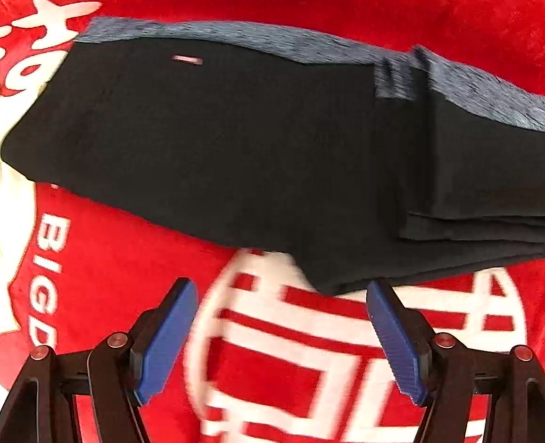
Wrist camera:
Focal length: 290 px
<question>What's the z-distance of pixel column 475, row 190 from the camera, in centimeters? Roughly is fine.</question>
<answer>about 16 centimeters</answer>
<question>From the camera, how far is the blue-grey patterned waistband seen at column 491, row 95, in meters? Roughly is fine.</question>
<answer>about 0.17 meters</answer>
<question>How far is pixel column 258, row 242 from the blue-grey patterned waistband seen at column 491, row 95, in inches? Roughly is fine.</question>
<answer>about 9 inches</answer>
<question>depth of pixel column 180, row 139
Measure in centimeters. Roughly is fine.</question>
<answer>about 20 centimeters</answer>
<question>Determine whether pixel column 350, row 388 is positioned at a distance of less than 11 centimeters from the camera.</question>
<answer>no</answer>
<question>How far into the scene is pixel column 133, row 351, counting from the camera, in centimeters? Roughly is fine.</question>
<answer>about 7 centimeters</answer>
